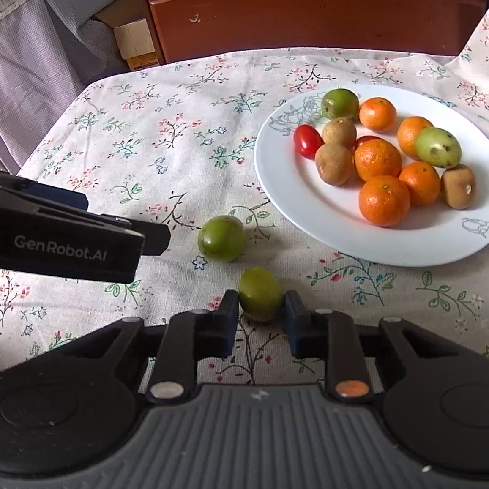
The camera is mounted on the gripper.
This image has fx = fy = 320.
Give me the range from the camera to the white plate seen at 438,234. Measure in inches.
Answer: 6.9
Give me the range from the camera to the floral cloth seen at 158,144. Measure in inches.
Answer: 11.2
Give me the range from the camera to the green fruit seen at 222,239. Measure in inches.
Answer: 7.0
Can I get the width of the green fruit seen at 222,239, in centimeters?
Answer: 2.8
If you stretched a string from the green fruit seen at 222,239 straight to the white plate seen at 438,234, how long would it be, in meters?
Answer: 0.133
